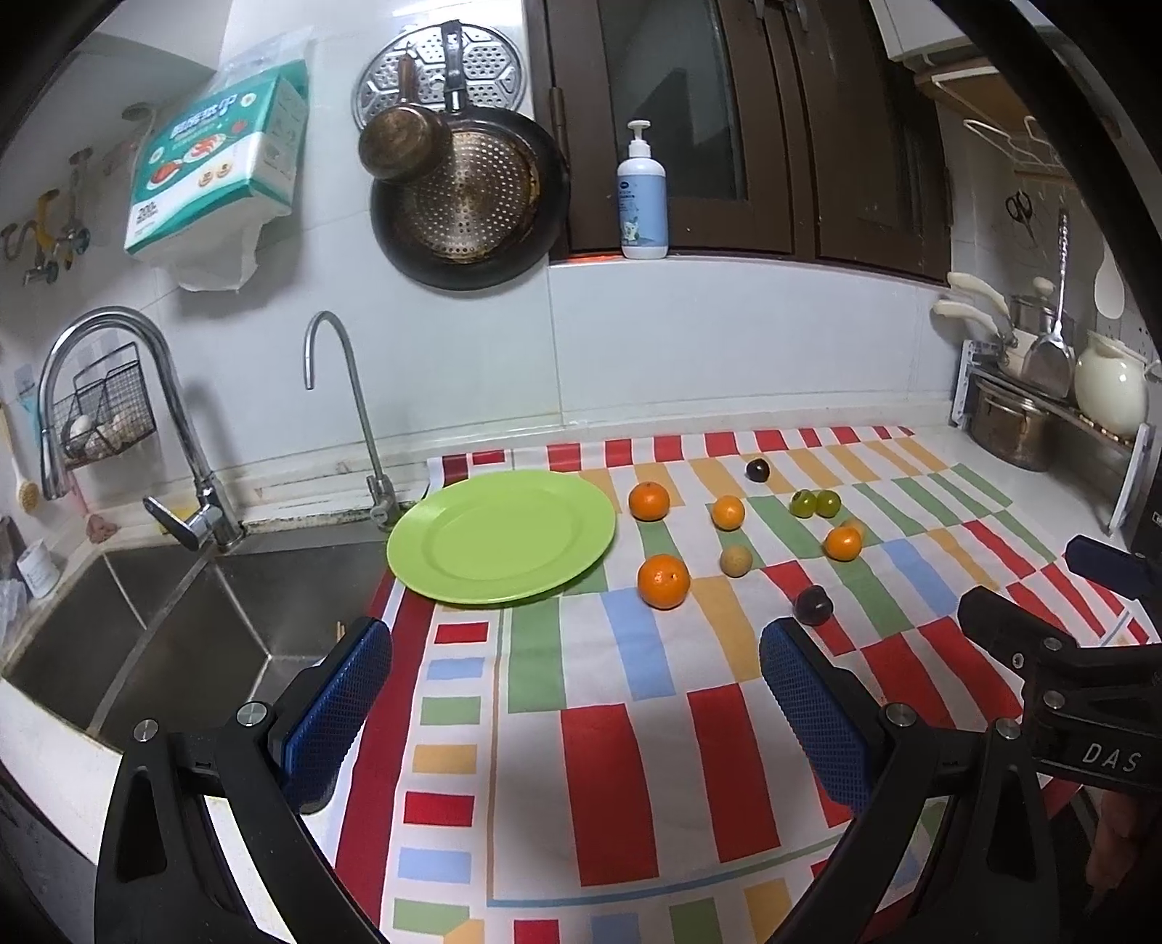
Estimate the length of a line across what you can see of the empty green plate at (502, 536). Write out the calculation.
True size: about 21.8 cm
Opposite edges: (393, 574), (610, 500)
Apparent size = sqrt((610 - 393)^2 + (574 - 500)^2) = 229 px
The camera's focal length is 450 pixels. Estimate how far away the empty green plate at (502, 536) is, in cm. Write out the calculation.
Depth = focal length * true size / apparent size = 450 * 21.8 / 229 = 42.8 cm
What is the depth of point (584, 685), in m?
0.273
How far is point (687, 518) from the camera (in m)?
0.437
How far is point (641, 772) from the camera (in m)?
0.213
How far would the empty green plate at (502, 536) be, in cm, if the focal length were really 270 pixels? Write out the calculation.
Depth = focal length * true size / apparent size = 270 * 21.8 / 229 = 25.7 cm
